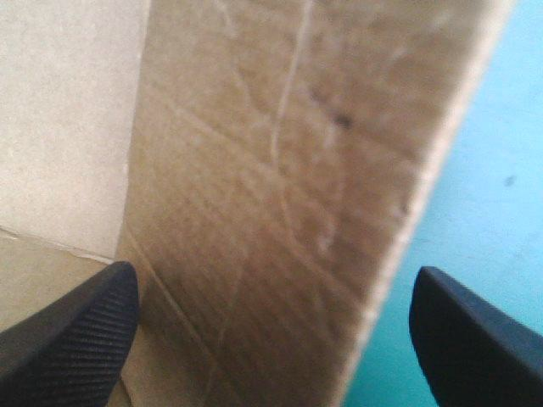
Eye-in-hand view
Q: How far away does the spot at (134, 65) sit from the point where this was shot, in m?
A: 0.156 m
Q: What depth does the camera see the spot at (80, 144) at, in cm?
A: 16.7 cm
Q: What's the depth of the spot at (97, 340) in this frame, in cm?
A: 9.7 cm
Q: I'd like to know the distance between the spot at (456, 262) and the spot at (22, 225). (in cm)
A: 18.1 cm
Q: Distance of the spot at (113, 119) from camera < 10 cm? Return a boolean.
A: False
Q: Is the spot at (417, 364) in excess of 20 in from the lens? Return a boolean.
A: False
